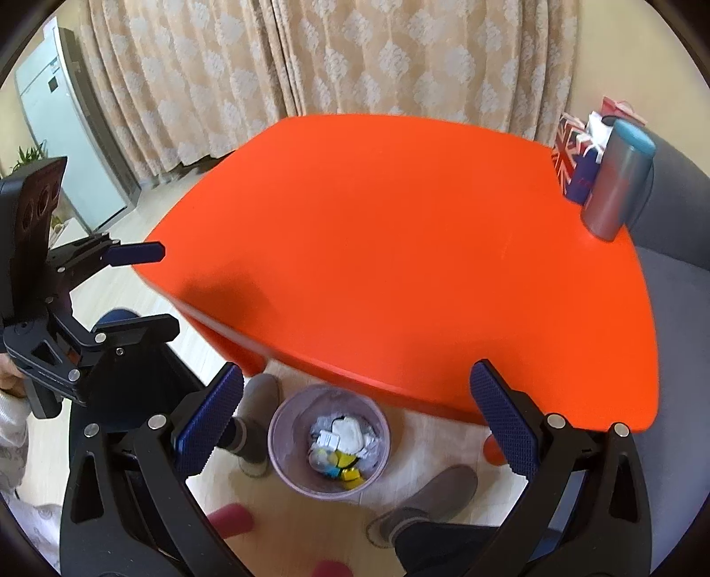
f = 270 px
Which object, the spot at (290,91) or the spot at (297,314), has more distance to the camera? The spot at (290,91)
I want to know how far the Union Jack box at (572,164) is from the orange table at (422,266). 29 centimeters
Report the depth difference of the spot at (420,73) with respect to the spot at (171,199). -55 centimeters
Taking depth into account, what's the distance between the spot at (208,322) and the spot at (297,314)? 12 centimeters
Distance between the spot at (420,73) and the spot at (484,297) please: 115 centimeters
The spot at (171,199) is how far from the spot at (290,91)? 107 centimeters
